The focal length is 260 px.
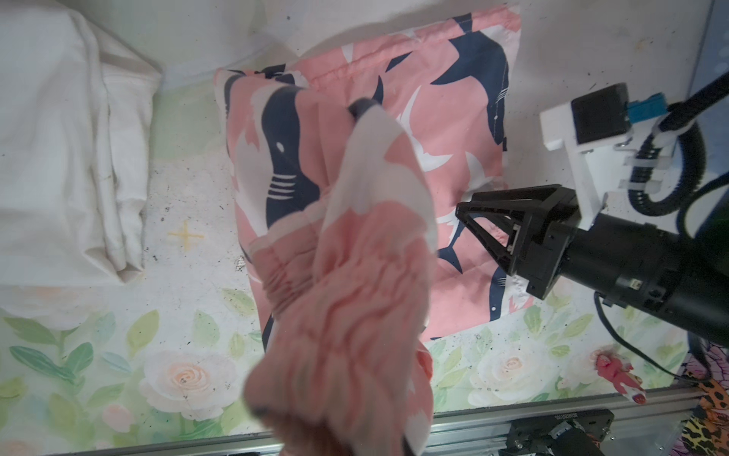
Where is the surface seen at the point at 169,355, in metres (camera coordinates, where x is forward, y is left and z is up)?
(0.300, 0.218, -0.149)

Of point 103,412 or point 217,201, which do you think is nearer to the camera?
point 217,201

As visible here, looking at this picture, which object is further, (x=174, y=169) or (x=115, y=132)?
(x=174, y=169)

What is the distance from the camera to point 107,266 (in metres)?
0.23

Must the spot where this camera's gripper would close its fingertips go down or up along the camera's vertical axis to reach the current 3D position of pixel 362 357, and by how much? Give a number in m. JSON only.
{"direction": "up", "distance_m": 0.024}

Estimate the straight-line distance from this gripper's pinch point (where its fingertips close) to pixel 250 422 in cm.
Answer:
36.4

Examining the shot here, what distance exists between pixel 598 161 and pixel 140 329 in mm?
457

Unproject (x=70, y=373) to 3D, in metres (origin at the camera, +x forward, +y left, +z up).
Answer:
(0.289, 0.322, -0.163)

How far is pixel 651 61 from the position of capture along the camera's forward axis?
0.29 meters

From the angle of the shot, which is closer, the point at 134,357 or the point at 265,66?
the point at 265,66

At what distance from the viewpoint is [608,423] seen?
0.45m

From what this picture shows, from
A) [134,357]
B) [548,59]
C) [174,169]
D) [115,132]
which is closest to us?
[115,132]

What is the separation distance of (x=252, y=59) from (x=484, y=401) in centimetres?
53.2

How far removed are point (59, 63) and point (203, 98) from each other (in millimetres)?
92

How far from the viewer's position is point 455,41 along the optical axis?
0.23 meters

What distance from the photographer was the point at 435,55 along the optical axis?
0.752 feet

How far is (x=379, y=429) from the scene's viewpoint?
0.06 metres

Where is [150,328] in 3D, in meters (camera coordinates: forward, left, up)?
(0.287, 0.230, -0.113)

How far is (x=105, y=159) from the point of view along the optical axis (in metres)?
0.22

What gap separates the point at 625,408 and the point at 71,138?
2.789ft

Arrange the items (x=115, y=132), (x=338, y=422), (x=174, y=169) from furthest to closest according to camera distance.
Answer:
(x=174, y=169) > (x=115, y=132) > (x=338, y=422)

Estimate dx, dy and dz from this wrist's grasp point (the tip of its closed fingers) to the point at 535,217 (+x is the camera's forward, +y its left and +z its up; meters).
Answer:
(0.112, -0.146, 0.052)

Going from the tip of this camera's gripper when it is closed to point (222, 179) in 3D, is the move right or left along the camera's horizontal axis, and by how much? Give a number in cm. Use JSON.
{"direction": "left", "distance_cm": 13.1}

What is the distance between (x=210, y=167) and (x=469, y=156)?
0.875ft

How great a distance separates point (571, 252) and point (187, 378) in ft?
1.39

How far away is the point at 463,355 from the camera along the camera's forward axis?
37.1 centimetres

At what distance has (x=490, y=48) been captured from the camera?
0.759ft
